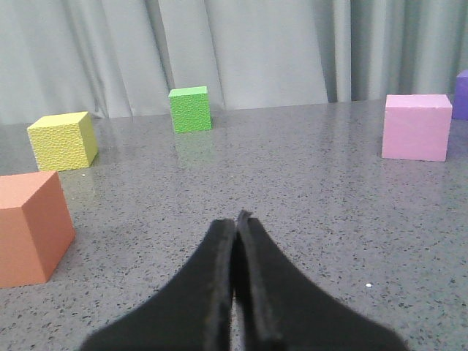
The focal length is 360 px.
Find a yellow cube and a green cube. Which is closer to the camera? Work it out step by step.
Yellow cube: at (62, 139), depth ≈ 44.8 cm
Green cube: at (189, 102), depth ≈ 55.6 cm
Compare the depths: 44.8 < 55.6
Closer to the camera: yellow cube
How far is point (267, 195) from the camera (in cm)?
35.0
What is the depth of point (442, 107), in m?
0.365
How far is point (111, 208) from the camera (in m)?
0.354
